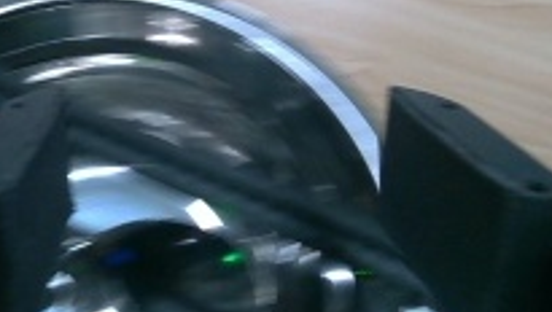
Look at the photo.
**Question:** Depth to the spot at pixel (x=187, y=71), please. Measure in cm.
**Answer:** 15.6

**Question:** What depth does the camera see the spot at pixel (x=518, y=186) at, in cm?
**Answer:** 7.6

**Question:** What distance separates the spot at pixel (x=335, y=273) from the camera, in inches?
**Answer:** 5.6

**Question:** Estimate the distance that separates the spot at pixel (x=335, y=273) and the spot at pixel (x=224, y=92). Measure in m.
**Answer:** 0.054

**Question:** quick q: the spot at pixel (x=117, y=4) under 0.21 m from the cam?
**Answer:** Yep

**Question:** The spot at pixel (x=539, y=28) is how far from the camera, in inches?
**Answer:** 9.8

